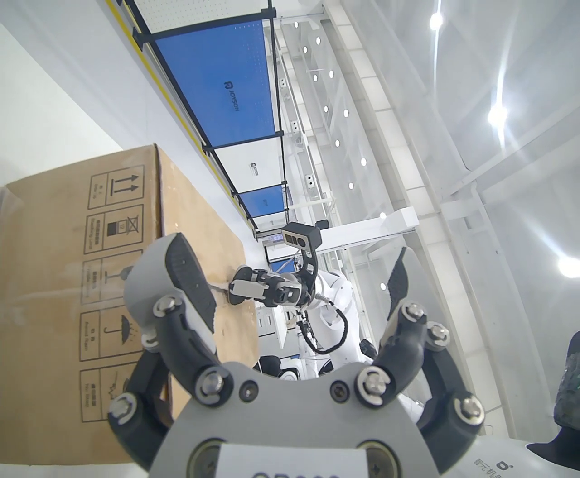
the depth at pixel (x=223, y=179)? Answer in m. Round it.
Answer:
Around 3.9 m.
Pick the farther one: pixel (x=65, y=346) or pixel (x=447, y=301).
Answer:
Pixel (x=447, y=301), by depth.
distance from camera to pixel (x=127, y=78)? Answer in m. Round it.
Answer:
Around 1.5 m.
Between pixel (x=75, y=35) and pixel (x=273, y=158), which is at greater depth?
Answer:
Pixel (x=273, y=158) sits farther back.
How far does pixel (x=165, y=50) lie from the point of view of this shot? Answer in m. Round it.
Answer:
Somewhere near 1.8 m.
